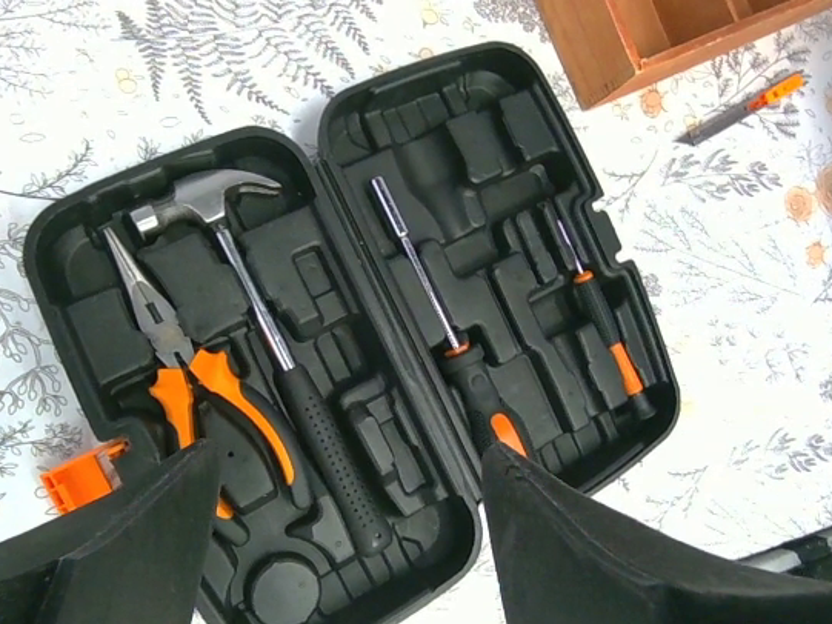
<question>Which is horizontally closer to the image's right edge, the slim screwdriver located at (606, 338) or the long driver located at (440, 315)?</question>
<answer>the slim screwdriver</answer>
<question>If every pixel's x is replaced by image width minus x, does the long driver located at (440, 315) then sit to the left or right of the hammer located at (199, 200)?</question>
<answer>left</answer>
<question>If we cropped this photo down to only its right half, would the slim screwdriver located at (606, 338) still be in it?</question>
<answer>yes</answer>
